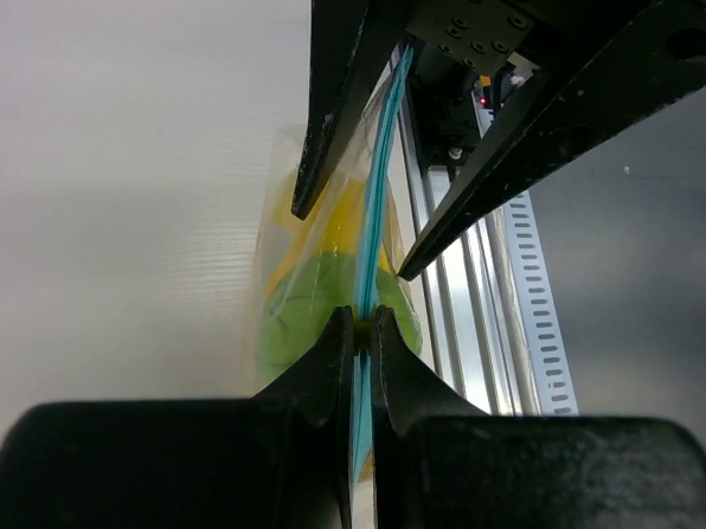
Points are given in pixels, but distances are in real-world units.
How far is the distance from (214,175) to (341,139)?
0.26 m

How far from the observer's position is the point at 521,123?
118 mm

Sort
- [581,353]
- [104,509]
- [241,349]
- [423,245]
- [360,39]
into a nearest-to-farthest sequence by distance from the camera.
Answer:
[104,509], [360,39], [423,245], [241,349], [581,353]

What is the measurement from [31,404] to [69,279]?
0.279ft

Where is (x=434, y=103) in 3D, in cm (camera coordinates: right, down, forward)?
(8.1, -16.1, 45.8)

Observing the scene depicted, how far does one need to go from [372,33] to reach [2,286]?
321 mm

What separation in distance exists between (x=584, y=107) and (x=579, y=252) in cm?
40.4

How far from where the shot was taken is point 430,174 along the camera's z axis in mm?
447

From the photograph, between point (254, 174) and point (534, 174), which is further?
point (254, 174)

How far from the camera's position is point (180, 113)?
0.39 m

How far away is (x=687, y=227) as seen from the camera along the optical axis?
0.52 metres

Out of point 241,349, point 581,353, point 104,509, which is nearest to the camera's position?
point 104,509

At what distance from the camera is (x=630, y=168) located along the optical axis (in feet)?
1.72

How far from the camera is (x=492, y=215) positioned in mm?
450

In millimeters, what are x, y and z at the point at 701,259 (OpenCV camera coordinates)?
(396, -5, 513)

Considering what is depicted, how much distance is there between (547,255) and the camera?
455 mm

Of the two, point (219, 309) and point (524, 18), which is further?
point (219, 309)

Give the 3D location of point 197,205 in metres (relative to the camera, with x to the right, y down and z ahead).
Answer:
(-0.125, -0.048, 0.372)

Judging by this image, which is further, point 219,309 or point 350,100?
point 219,309

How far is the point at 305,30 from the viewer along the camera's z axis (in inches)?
17.93

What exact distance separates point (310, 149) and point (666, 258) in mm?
501

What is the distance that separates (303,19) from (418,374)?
0.46 metres

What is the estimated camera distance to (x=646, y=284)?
478mm
